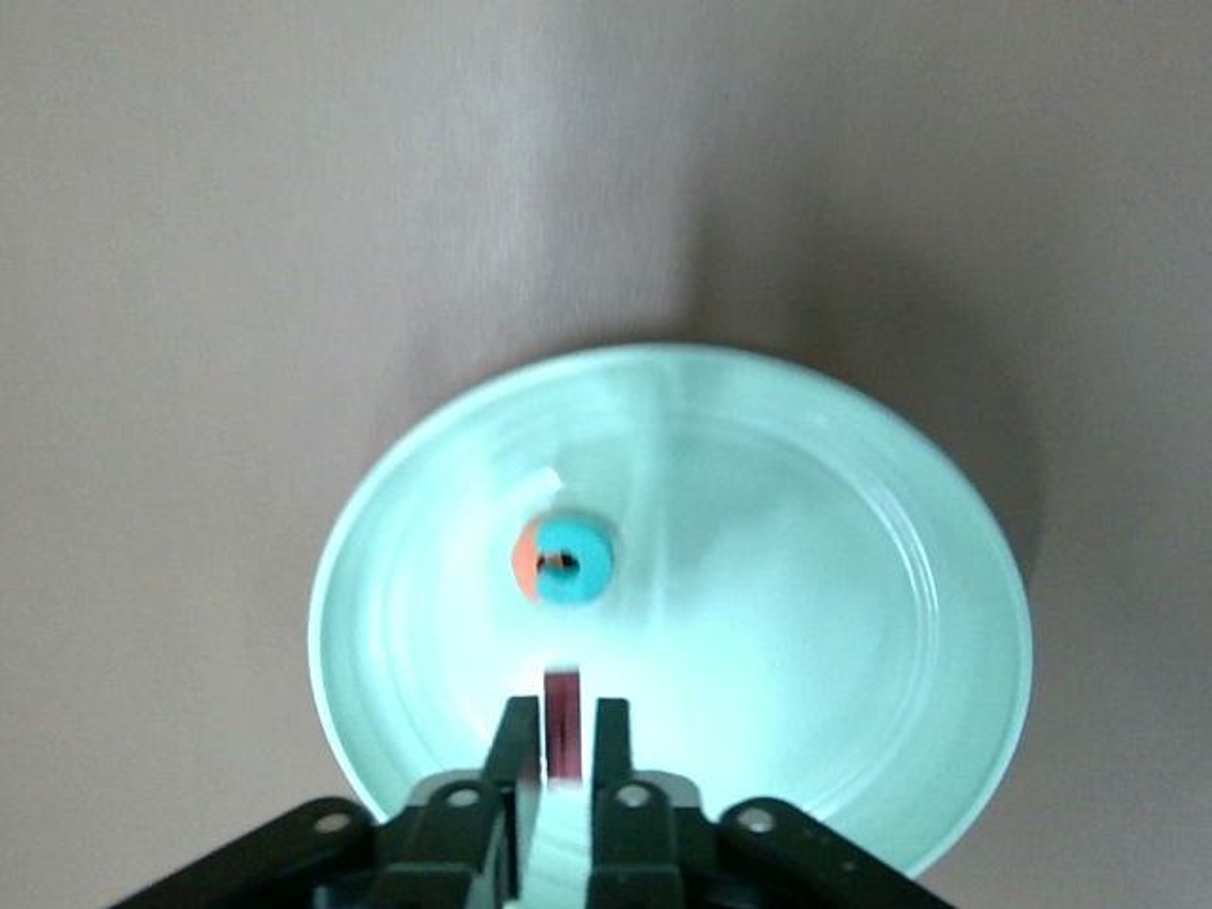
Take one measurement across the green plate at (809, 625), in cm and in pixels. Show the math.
Physical span ~ 18.6 cm
Edge pixels: (322, 558), (1028, 634)
Span in pixels = sqrt((1028 - 322)**2 + (634 - 558)**2) = 710 px
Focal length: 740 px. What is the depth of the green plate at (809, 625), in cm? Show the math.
Depth = focal length * physical span / span in pixels = 740 * 18.6 / 710 = 19.4 cm
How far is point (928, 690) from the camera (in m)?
0.21
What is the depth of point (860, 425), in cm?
17.6
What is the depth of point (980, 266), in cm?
18.2
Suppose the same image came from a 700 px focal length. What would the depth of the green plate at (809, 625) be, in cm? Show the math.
Depth = focal length * physical span / span in pixels = 700 * 18.6 / 710 = 18.3 cm
